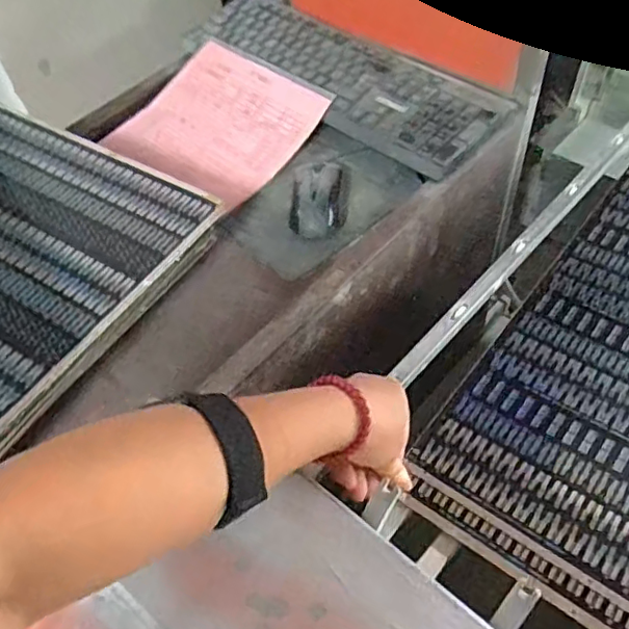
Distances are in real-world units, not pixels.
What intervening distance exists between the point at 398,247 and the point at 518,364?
0.18 meters

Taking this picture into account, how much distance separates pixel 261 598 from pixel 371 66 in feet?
2.02

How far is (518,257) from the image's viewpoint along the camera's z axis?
0.60 metres

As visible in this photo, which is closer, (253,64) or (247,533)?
(247,533)

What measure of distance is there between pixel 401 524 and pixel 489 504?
0.07 metres

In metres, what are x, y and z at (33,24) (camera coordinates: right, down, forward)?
(-0.501, -0.516, 1.118)

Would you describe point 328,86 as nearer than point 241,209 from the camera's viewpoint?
No

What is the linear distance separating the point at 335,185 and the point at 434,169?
104 mm

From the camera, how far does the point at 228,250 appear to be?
642mm

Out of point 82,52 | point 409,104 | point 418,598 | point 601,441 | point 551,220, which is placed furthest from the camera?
point 82,52

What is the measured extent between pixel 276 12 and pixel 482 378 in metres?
0.60

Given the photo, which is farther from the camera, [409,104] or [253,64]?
[253,64]

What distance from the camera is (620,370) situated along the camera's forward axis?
503mm

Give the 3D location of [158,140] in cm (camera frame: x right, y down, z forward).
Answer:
(-18.9, -21.0, 75.7)

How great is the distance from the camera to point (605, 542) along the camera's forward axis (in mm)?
417

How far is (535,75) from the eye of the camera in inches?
26.52

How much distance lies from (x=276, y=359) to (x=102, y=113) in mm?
436

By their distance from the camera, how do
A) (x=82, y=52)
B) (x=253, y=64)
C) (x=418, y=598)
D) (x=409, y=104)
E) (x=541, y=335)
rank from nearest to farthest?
(x=418, y=598) → (x=541, y=335) → (x=409, y=104) → (x=253, y=64) → (x=82, y=52)

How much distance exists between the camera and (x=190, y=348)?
56.9 centimetres

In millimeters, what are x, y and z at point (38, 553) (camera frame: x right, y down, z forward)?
(-103, 89, 227)

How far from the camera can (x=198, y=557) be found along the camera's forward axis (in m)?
0.38

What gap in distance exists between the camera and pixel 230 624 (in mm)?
360

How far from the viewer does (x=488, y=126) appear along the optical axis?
0.67m
